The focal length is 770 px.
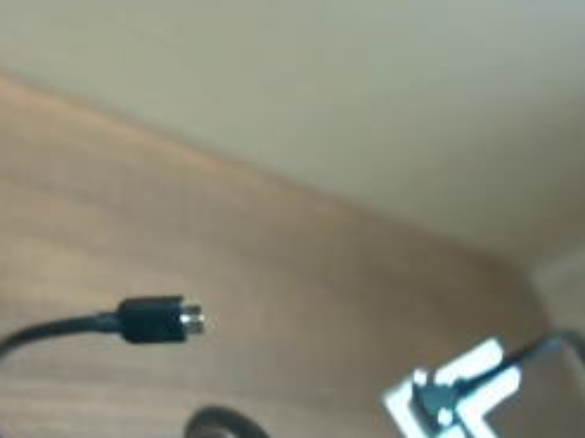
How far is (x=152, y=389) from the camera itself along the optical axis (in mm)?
474

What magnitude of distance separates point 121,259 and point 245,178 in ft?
0.644

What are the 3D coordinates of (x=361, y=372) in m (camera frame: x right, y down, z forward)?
(0.058, 0.133, 0.658)

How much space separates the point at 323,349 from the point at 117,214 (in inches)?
8.28

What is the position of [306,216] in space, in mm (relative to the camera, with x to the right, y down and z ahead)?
(11, -1, 730)

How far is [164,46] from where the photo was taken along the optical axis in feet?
1.840

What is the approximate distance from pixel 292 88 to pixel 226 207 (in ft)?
0.362

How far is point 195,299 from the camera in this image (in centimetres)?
55.2

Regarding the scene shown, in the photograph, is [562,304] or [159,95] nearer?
[159,95]

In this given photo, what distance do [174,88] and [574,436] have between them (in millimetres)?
639

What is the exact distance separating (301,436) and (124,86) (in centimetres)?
29.3

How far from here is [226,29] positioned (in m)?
0.568

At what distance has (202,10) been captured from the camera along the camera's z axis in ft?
1.791

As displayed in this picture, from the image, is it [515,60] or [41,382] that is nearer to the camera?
[41,382]

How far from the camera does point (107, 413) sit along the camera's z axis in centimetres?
43.9

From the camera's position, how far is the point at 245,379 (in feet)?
1.785

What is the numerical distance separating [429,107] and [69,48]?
33.4cm

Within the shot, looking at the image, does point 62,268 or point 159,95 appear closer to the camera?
point 62,268

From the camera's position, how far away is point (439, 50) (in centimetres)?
66.0

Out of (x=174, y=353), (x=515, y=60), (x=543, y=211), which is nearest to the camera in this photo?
(x=174, y=353)

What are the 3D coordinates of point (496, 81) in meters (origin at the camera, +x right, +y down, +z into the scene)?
(0.180, -0.121, 0.721)

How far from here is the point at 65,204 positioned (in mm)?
505

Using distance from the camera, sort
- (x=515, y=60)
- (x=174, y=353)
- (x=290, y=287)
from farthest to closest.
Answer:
(x=515, y=60), (x=290, y=287), (x=174, y=353)
